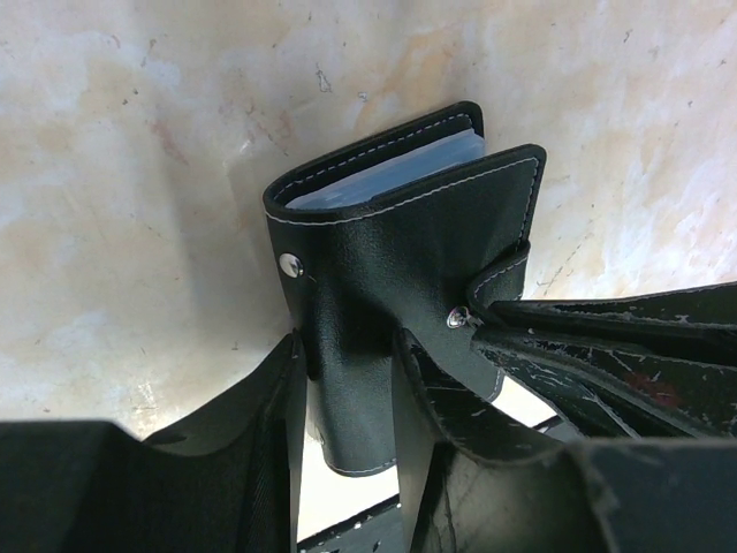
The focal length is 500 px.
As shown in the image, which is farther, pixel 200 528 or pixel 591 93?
pixel 591 93

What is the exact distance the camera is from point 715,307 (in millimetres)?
106

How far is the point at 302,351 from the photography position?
0.126 m

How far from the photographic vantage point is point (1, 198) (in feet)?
0.313

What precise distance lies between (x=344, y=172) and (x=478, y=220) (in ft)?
0.132

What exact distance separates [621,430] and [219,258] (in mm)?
112

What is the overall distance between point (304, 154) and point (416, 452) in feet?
0.247

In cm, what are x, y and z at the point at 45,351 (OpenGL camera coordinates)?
(-7.6, -1.8, -11.4)

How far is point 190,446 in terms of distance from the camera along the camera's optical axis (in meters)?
0.065

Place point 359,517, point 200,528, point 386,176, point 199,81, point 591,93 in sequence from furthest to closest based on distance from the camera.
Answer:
point 359,517
point 591,93
point 386,176
point 199,81
point 200,528

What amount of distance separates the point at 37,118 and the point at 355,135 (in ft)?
0.233

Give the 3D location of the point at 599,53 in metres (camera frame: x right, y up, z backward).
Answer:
(0.073, 0.071, -0.160)

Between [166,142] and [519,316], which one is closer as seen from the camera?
[166,142]

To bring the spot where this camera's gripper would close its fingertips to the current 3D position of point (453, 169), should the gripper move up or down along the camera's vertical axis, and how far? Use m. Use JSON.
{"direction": "up", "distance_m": 0.046}

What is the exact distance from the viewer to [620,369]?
0.363 feet

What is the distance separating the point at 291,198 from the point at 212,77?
0.032 metres

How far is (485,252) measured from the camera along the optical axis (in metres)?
0.149

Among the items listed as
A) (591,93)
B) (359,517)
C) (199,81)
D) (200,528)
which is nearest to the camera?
(200,528)

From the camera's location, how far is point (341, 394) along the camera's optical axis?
0.490 feet

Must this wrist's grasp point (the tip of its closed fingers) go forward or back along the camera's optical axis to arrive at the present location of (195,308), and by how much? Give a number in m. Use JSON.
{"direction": "back", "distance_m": 0.020}

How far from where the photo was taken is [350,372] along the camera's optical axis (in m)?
0.146

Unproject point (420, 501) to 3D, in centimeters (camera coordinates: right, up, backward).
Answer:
(0.9, -3.9, -8.7)

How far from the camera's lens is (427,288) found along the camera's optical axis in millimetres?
144

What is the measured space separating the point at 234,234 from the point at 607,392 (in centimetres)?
9.8

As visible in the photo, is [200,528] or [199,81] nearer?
[200,528]

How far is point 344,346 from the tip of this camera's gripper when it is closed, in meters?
0.010

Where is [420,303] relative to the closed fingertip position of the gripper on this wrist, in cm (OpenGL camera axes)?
(2.1, 1.1, 0.3)
